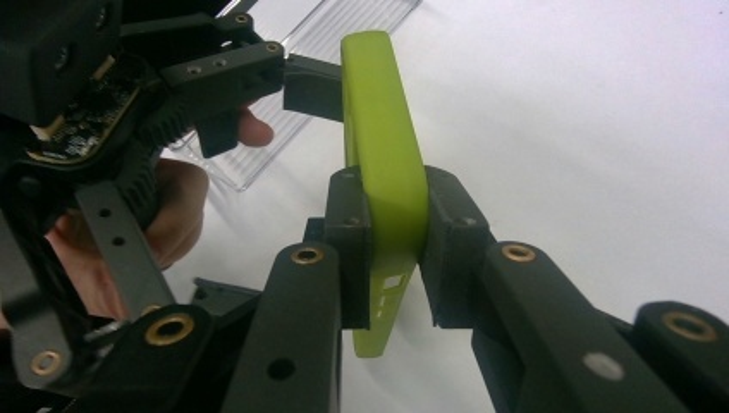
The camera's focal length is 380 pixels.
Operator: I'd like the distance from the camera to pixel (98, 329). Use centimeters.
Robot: 9.5 centimeters.
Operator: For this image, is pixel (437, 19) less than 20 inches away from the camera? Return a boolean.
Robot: True
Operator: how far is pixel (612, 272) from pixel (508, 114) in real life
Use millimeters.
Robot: 125 millimeters.
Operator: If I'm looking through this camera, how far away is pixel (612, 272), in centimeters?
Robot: 20.1 centimeters.
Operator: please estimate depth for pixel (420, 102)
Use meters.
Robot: 0.300 meters.
